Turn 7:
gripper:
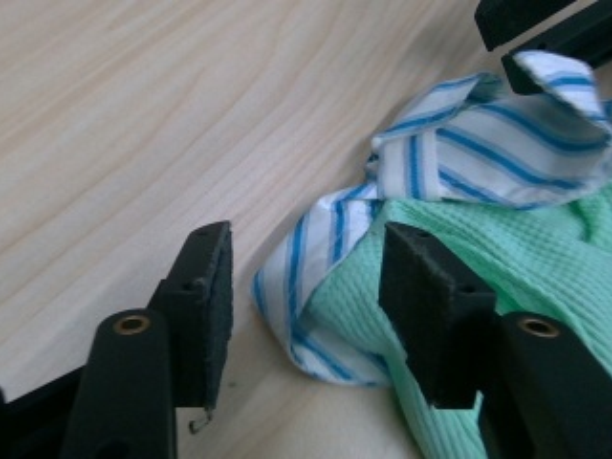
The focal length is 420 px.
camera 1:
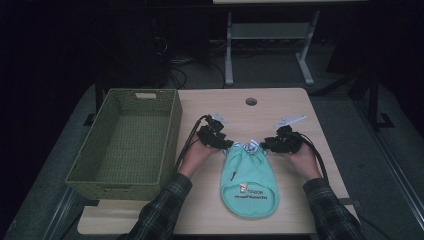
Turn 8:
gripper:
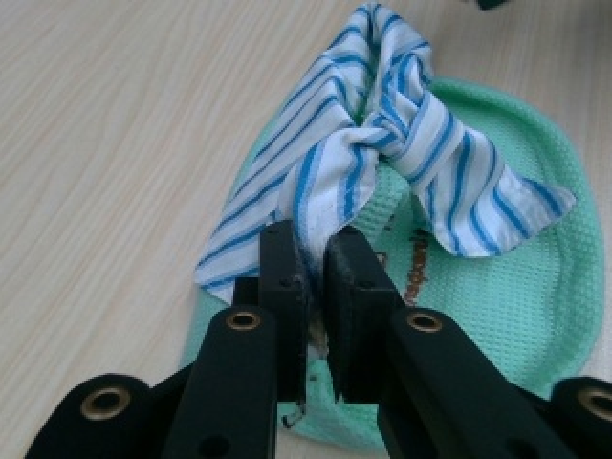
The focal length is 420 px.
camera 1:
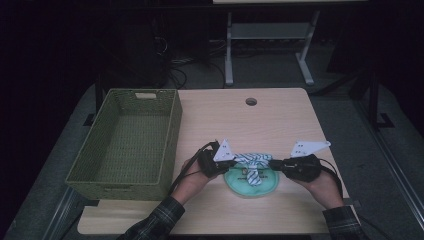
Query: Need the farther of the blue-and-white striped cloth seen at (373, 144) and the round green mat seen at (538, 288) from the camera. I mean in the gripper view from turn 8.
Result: The round green mat is deeper.
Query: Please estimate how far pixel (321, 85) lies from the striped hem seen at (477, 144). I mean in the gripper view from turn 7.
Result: About 71 mm.
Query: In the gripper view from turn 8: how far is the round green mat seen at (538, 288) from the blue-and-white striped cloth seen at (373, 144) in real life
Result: My estimate is 106 mm.
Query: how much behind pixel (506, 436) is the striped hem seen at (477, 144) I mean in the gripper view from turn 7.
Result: It's 97 mm deeper.
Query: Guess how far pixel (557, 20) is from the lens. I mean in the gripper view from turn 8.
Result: About 245 mm.
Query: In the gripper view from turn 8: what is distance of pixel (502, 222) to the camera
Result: Maybe 142 mm.
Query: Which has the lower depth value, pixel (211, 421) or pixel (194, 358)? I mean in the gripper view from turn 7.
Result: Pixel (194, 358), I think.
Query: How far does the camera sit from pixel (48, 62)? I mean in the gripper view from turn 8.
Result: 293 mm, roughly.
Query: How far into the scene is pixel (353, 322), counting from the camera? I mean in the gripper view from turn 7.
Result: I'd say 123 mm.
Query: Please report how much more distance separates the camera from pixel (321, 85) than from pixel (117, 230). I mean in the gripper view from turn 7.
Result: Roughly 46 mm farther from the camera.
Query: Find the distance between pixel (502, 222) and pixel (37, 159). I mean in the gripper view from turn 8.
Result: It's about 252 mm.
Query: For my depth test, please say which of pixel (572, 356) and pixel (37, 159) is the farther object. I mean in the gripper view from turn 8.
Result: Looks like pixel (37, 159).
